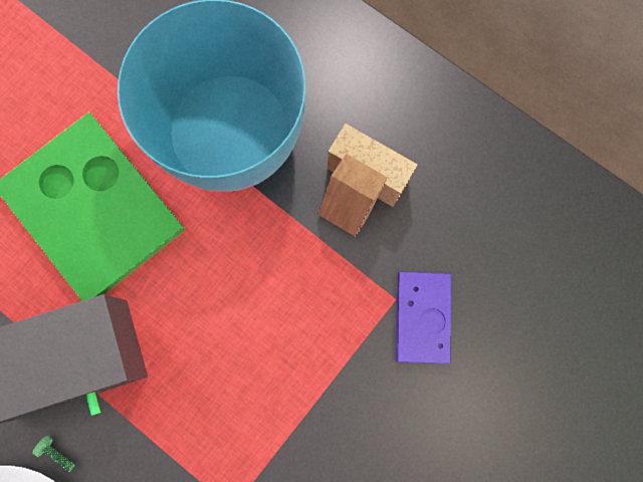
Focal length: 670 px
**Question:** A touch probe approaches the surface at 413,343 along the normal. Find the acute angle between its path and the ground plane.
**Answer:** 90 deg

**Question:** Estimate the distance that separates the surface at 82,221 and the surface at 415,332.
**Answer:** 33.6 centimeters

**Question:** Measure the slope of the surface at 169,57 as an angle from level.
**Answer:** 81 deg

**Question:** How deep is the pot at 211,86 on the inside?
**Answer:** 11.4 centimeters

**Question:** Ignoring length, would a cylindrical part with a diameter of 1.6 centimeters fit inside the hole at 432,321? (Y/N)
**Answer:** Y

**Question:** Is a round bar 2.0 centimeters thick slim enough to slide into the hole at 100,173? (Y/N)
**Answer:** Y

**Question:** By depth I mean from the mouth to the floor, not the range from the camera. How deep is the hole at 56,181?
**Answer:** 1.0 centimeters

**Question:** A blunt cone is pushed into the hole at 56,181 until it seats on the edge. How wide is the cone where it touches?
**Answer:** 3.4 centimeters

